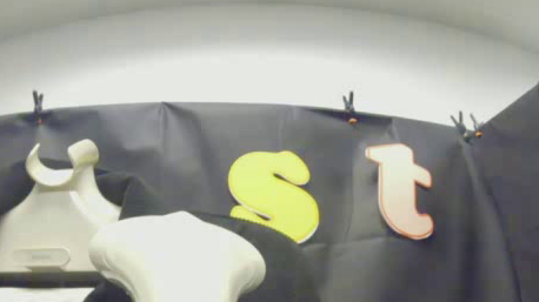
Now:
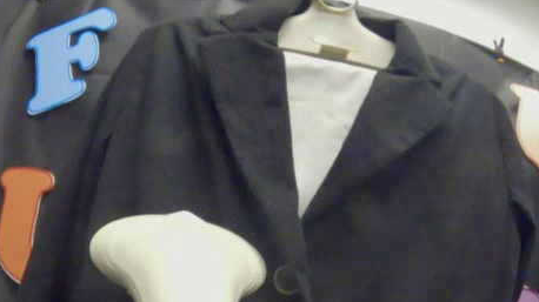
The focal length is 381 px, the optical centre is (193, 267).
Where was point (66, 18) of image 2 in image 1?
out of view
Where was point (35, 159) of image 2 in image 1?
out of view
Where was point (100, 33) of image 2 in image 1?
out of view
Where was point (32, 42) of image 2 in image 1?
out of view
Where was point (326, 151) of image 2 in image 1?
out of view
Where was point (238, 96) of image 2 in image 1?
out of view
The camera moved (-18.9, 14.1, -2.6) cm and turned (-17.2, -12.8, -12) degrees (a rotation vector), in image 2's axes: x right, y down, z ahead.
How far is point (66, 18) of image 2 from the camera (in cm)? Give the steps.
Match in image 1: out of view, so can't triangulate
Depth ≈ 81.0 cm
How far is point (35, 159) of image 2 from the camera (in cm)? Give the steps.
Match in image 1: out of view, so can't triangulate
Depth ≈ 82.5 cm
